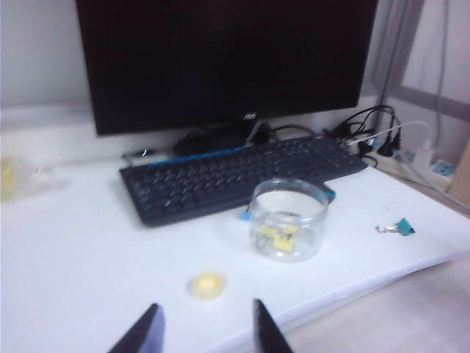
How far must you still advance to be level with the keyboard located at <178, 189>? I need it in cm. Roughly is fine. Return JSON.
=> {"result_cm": 37}
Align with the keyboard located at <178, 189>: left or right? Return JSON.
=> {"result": "left"}
